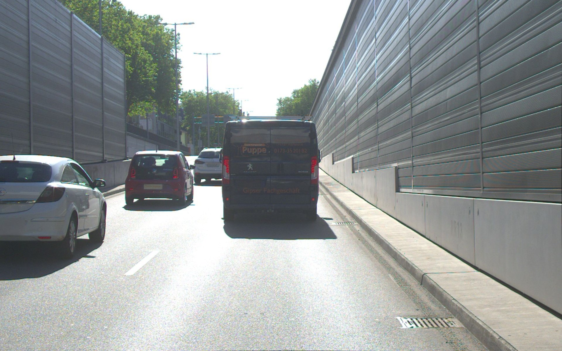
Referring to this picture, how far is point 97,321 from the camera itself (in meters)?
9.01

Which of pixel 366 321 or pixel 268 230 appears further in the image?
pixel 268 230

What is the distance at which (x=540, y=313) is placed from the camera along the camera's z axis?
28.1 ft

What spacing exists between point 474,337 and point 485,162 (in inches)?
148

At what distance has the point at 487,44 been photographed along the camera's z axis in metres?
11.4

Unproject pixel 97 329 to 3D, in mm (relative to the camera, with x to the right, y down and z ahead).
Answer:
(-1560, 1345, 8625)

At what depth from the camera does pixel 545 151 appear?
29.2ft

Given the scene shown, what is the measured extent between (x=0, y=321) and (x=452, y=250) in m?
6.85

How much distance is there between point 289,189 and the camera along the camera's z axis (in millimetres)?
20417

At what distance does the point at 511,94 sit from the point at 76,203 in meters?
6.26

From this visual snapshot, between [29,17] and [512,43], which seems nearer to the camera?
[512,43]

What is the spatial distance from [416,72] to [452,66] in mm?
4056

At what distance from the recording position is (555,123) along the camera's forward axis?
8471mm

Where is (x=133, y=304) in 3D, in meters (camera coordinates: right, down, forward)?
(-1.46, 1.32, 10.06)

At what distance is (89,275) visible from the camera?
39.9ft

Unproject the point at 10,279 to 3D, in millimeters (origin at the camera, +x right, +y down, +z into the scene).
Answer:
(-3151, 1255, 11759)

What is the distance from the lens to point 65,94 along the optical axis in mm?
27244

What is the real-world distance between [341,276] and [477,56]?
3.13m

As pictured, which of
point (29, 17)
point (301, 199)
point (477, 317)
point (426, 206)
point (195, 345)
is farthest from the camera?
point (29, 17)

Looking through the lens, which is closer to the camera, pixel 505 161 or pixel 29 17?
pixel 505 161

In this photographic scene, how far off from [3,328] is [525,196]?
4.95 m

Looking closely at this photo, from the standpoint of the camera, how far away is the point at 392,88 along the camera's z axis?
2204 centimetres

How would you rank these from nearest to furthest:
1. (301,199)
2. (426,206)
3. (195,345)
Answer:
(195,345) → (426,206) → (301,199)
